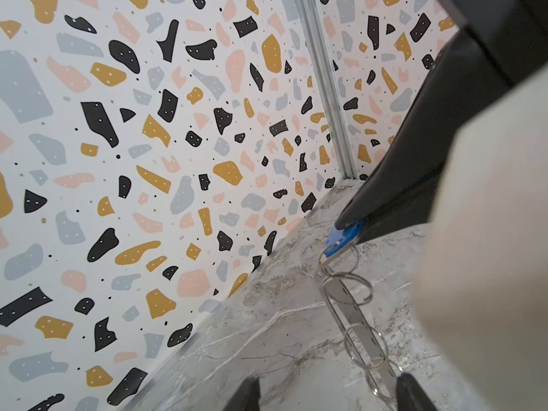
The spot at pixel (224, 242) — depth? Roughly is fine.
61 cm
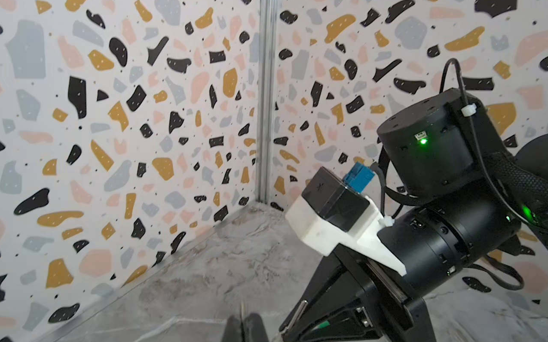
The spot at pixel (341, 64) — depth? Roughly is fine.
69 cm
